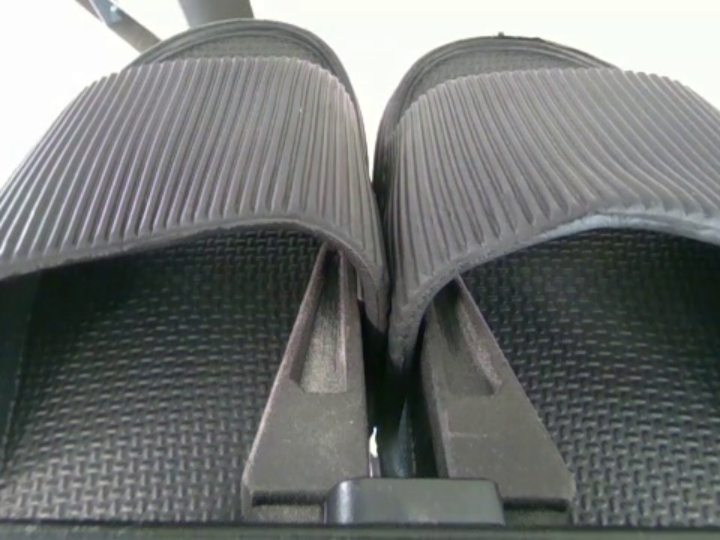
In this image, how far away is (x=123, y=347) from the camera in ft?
0.352

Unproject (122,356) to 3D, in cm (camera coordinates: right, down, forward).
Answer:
(-5.2, 1.9, 10.6)

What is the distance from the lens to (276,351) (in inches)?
4.24

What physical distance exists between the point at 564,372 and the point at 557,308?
0.017 m

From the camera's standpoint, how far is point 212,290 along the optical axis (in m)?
0.114

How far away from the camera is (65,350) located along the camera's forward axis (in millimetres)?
105

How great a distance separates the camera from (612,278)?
123 millimetres

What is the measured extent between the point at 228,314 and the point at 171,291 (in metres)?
0.015

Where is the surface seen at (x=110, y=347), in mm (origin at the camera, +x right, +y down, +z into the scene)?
(-55, 17, 107)

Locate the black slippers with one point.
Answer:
(200, 165)

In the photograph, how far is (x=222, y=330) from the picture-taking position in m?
0.111

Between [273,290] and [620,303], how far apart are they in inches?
3.27

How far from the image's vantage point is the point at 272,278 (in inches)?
4.49

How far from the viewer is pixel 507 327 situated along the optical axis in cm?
11.3

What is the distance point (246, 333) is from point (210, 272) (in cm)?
1.8
